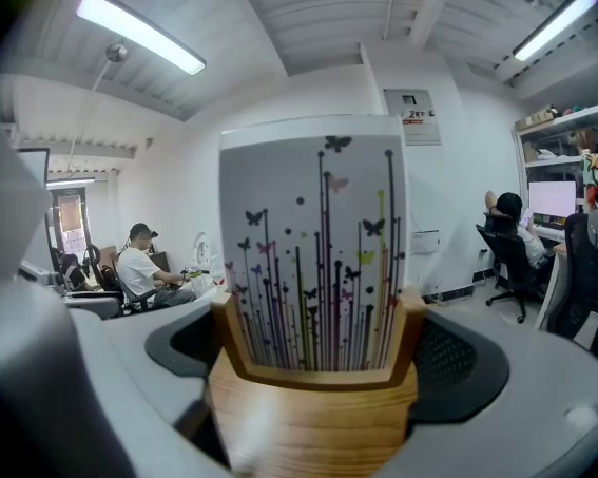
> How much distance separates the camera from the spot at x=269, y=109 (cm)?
146.6 centimeters
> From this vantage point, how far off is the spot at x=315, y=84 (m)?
1.280 meters
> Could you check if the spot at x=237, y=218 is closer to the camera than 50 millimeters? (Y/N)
N
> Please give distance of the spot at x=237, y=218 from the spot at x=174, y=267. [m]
3.202 meters
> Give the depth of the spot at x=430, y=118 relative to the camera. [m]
0.945 meters
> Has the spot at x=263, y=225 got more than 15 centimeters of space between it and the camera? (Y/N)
N
